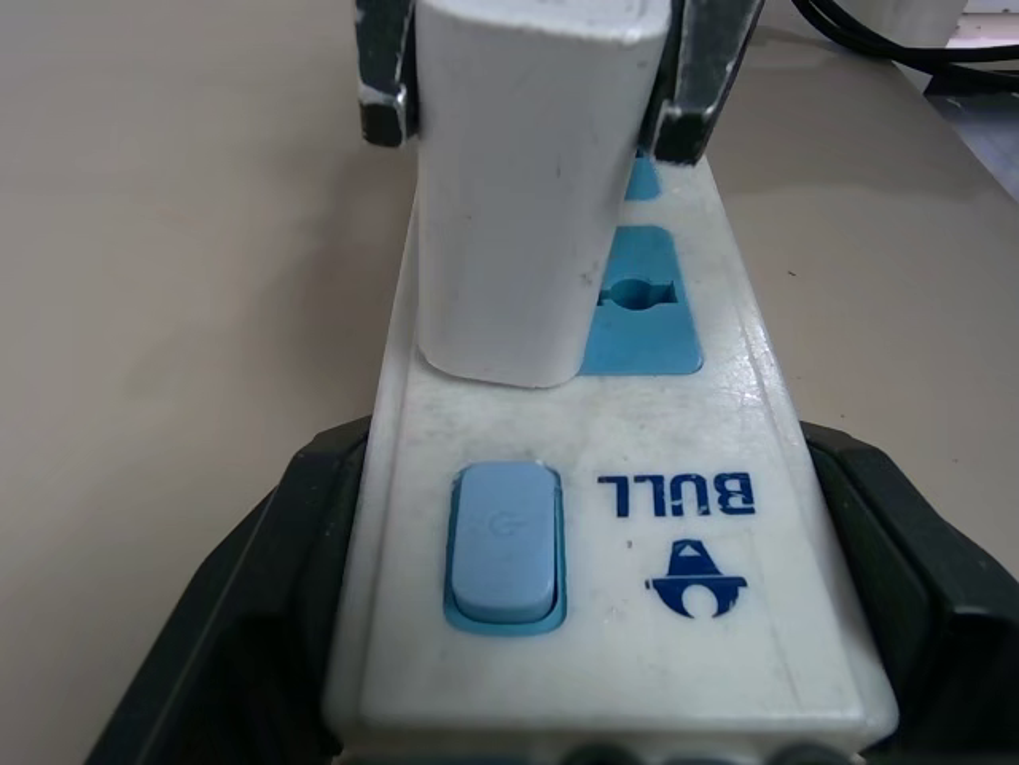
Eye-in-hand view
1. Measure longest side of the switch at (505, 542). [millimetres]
19
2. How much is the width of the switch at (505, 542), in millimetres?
13
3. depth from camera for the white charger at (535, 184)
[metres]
0.065
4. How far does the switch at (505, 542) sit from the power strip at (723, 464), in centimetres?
2.9
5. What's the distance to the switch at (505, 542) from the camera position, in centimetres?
6.9
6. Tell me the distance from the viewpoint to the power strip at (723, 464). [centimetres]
7.7
